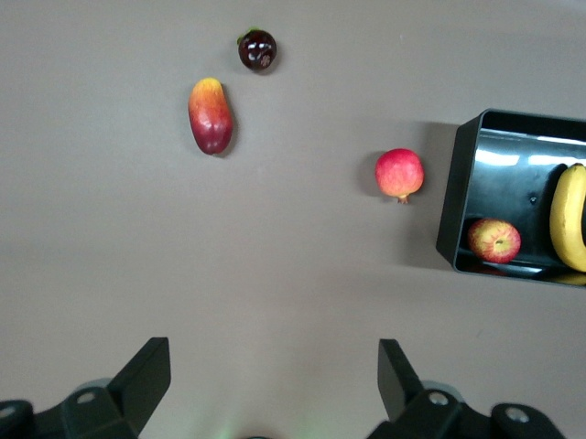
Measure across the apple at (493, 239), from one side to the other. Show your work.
Physical size ≈ 6.9 cm
Edges: (489, 262), (498, 220)
Size in the image = √((498 - 489)² + (262 - 220)²) = 43 px
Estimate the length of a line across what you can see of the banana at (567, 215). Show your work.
Physical size ≈ 16.5 cm
Edges: (567, 167), (567, 266)
Size in the image = 266 - 167 = 99 px
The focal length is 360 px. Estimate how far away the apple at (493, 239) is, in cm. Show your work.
Distance = focal length · physical size / size in the image = 360 · 6.9 / 43 = 57.8 cm
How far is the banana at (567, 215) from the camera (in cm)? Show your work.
Distance = focal length · physical size / size in the image = 360 · 16.5 / 99 = 60.0 cm
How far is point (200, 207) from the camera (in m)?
0.633
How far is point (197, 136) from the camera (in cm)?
57.0
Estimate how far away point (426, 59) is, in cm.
58.3
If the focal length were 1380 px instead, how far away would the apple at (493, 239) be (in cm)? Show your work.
Distance = focal length · physical size / size in the image = 1380 · 6.9 / 43 = 221.4 cm
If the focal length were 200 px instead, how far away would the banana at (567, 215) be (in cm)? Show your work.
Distance = focal length · physical size / size in the image = 200 · 16.5 / 99 = 33.3 cm
